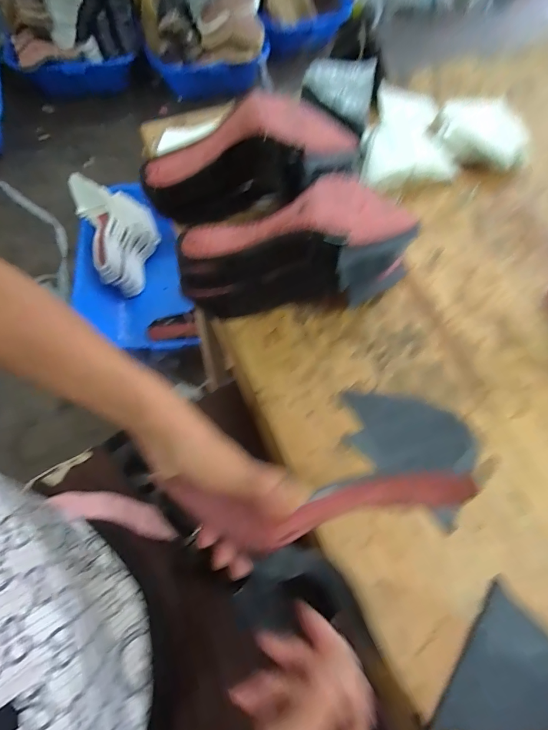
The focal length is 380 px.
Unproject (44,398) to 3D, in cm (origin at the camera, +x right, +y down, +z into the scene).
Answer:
(-65.9, 9.7, 108.9)

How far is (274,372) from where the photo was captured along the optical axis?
1.418 ft

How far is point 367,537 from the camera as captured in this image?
1.210ft

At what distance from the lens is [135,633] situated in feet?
0.997

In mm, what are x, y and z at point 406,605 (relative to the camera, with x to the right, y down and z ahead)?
(122, 221, 348)

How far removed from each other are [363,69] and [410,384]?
472 mm

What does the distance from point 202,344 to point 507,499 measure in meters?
0.803

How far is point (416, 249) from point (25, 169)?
5.049 feet

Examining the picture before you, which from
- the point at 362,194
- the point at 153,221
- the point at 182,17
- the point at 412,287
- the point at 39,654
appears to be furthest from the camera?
the point at 182,17

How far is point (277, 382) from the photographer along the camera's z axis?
0.428m

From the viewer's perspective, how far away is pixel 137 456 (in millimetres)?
496

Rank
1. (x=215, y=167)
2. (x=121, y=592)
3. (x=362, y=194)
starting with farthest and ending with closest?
(x=215, y=167), (x=362, y=194), (x=121, y=592)

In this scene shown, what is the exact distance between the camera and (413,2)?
200.4cm

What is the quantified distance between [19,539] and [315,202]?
0.353m

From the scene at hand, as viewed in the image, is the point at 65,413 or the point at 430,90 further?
the point at 65,413

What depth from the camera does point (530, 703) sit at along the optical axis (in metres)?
0.322

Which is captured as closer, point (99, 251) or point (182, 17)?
point (99, 251)

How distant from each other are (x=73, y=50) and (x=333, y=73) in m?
1.388

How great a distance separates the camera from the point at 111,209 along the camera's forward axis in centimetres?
110.0

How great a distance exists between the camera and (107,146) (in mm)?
1462

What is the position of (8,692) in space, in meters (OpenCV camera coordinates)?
(-0.119, 0.147, 0.170)

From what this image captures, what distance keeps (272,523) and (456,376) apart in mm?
307

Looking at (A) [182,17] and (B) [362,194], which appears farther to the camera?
(A) [182,17]
